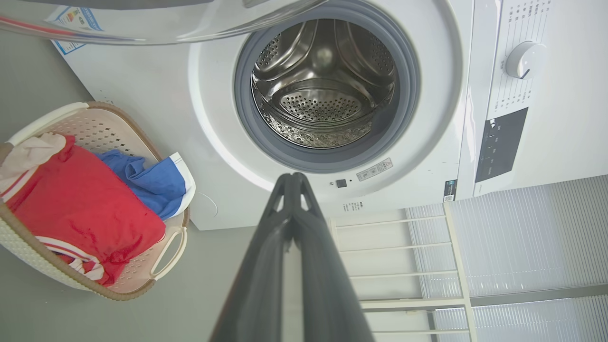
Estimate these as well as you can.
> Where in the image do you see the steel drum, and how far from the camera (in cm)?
(327,90), 83 centimeters
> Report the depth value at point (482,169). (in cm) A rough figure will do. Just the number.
49
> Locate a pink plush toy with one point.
Pink plush toy not visible
